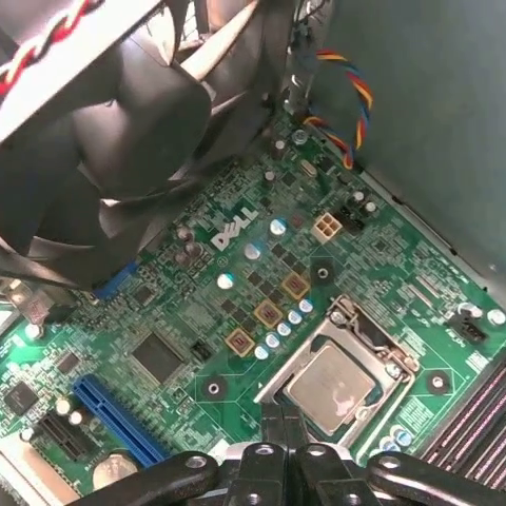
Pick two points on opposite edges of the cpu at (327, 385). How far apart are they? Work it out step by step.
Physical span ≈ 3.1 cm
Opposite edges: (306, 364), (356, 413)
Apparent span = √((356 − 306)² + (413 − 364)²) = 70 px
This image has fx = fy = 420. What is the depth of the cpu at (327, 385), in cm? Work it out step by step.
Depth = focal length × physical span ÷ apparent span = 420 × 3.1 ÷ 70 = 18.6 cm
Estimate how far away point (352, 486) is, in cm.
9.0
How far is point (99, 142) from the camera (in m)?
0.09
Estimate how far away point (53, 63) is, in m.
0.06
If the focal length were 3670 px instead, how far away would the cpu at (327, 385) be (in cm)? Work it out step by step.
Depth = focal length × physical span ÷ apparent span = 3670 × 3.1 ÷ 70 = 162.5 cm
